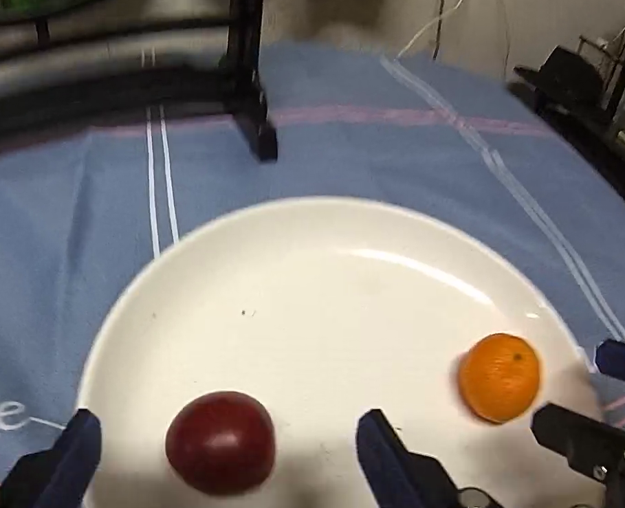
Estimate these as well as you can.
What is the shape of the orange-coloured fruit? Round, roughly spherical
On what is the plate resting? The plate is resting on a blue cloth with pale stripes.
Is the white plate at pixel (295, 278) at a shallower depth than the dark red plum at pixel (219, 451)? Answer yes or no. no
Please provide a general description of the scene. A white plate holding a dark red, rounded item and an orange citrus fruit rests on a blue cloth with pale stripes. Dark gripper parts are visible along the lower edge, and a black stand-like structure is at the upper left.
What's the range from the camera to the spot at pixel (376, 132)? 38.9 cm
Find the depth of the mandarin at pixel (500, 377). 18.3 cm
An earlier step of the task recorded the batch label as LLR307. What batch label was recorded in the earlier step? The recorded batch label was LLR307.
